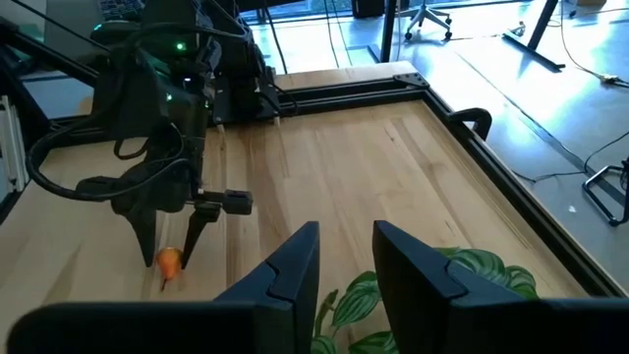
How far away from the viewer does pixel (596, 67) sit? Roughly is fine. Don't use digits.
two hundred fifty-five centimetres
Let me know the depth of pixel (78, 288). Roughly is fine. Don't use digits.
thirty-eight centimetres
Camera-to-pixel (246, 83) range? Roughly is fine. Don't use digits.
fifty-eight centimetres
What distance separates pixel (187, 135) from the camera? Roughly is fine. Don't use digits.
thirty-two centimetres
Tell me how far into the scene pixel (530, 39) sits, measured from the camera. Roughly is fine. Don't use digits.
two hundred eighty-five centimetres
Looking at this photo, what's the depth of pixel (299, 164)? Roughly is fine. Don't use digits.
fifty-three centimetres
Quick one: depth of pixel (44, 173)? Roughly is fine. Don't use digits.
fifty-two centimetres
